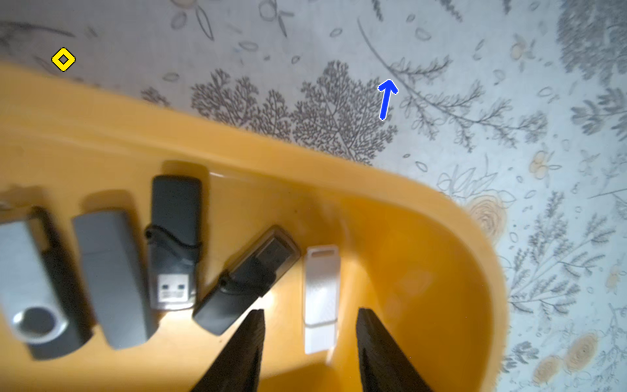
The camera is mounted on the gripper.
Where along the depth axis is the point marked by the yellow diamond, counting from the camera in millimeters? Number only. 78
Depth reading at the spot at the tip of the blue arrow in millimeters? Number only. 106
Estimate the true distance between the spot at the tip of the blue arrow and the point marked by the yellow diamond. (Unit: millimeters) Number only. 130
